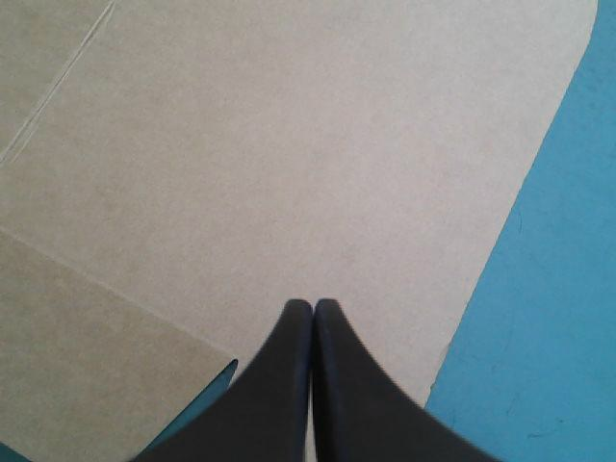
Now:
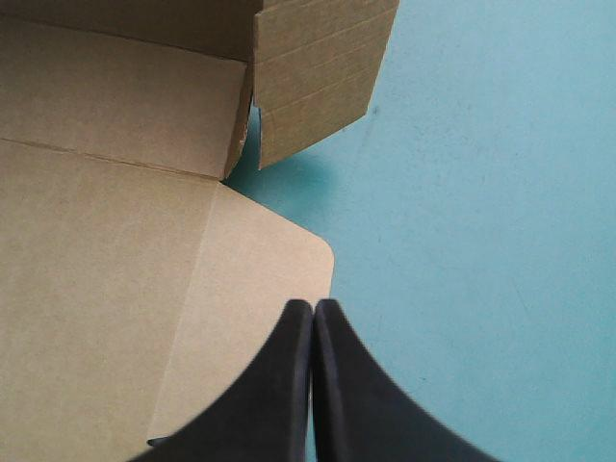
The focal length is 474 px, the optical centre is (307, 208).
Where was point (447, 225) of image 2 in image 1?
out of view
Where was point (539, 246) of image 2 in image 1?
out of view
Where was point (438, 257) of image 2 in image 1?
[602, 262]
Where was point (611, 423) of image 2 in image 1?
out of view
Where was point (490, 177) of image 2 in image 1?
out of view
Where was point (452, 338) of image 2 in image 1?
[608, 377]
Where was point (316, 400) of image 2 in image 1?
on the gripper
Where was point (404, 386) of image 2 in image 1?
[532, 432]
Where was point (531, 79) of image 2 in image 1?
out of view
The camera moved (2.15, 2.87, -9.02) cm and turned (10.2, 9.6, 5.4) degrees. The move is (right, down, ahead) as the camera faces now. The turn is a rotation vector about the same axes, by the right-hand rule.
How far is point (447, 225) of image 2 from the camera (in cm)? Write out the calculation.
In image 1: out of view, so can't triangulate
Depth ≈ 39.4 cm
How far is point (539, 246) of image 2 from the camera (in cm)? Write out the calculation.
In image 1: out of view, so can't triangulate
Depth ≈ 39.8 cm
